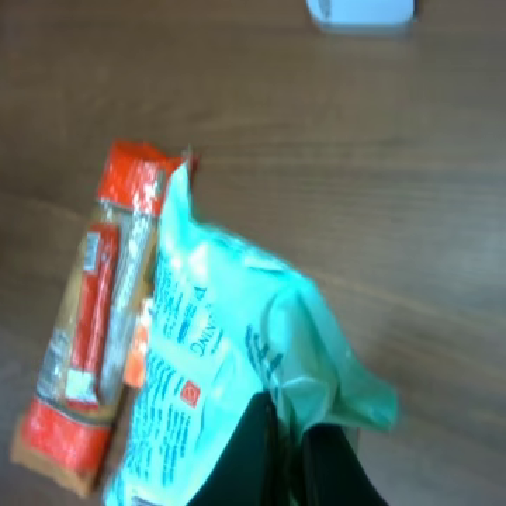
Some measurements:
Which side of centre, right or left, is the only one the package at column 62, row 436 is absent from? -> right
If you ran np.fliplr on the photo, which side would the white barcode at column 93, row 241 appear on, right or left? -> right
